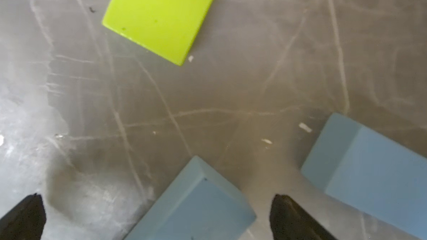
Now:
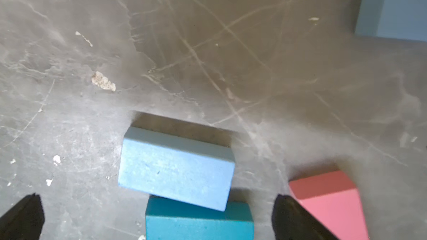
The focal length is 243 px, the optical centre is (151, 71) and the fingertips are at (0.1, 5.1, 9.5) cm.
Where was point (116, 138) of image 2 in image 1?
out of view
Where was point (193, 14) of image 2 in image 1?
[137, 86]
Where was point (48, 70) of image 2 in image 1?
out of view
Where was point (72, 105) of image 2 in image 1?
out of view
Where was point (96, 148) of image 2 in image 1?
out of view
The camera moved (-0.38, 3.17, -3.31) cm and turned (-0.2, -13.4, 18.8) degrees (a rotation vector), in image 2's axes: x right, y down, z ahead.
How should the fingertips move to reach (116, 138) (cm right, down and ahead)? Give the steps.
Same point in image 1: out of view, so can't triangulate
Estimated depth ≈ 14.7 cm
Right of the camera ≈ -2.1 cm
Down from the camera ≈ 3.8 cm
Offset = (right, down, depth) − fingertips = (-2.1, 3.8, 14.7) − (0.1, 5.1, 9.5) = (-2.2, -1.3, 5.2) cm
Between the fingers? no
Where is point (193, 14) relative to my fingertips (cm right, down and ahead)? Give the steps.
Same point in image 1: (137, 86)
Lens distortion: small
Without the rotation = (137, 86) rotated by (0.2, 13.4, -18.8) degrees = (199, 80)
Shift in y = 80 − 14 = 66 px
Pixels from centre = 80 − 71 = 9 px
Depth = (focal length × move down − pixels from centre × move ahead) ÷ shift = (243 × 3.17 − 9 × (-3.31)) ÷ 66 = (770.31 − (-29.79)) ÷ 66 = 800.1 ÷ 66 = 12.1 cm
Right of the camera ≈ 2.1 cm
Down from the camera ≈ -2.6 cm
Offset = (right, down, depth) − fingertips = (2.1, -2.6, 12.1) − (0.1, 5.1, 9.5) = (2.0, -7.7, 2.6) cm
Between the fingers? no
